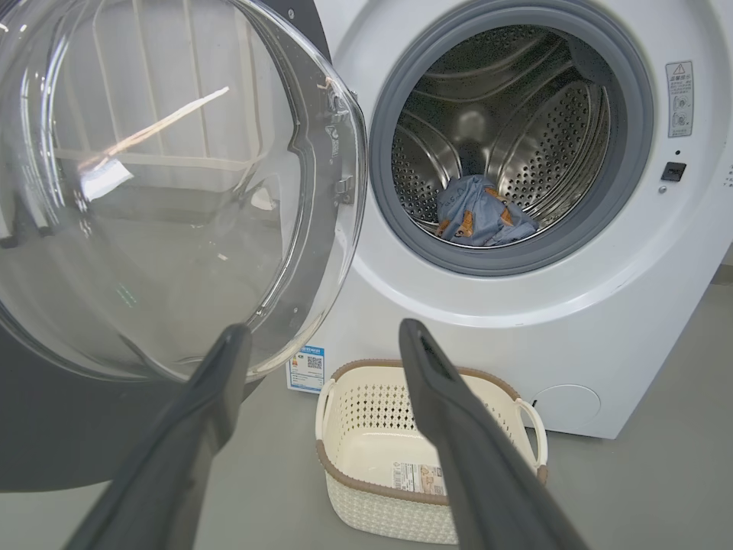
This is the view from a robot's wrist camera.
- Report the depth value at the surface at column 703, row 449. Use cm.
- about 63.5 cm
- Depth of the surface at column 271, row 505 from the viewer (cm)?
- about 51.2 cm
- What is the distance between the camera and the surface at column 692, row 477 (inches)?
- about 23.1 in
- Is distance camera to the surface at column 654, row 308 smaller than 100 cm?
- yes
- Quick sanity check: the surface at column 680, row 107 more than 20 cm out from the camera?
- yes
